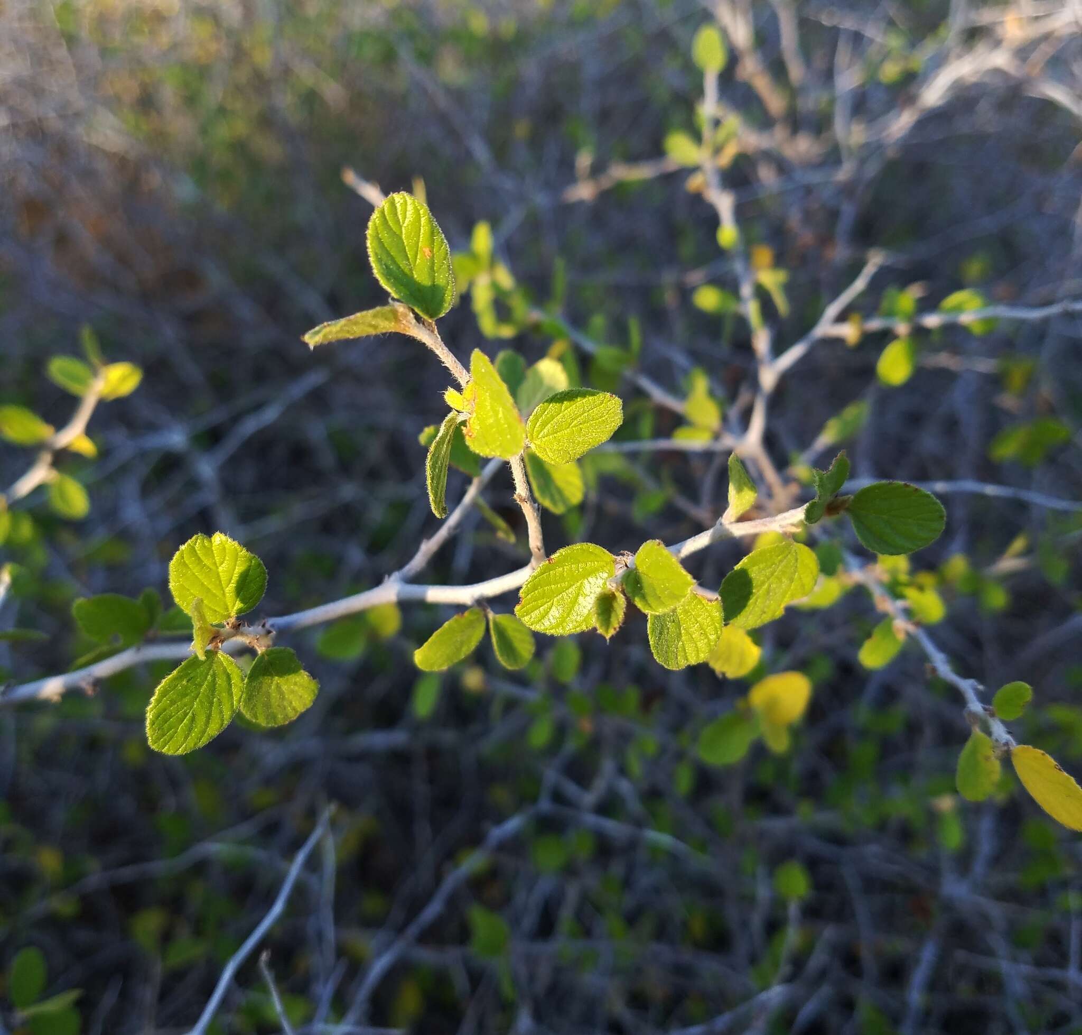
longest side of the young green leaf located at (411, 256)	2 cm
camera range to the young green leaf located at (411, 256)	16 cm
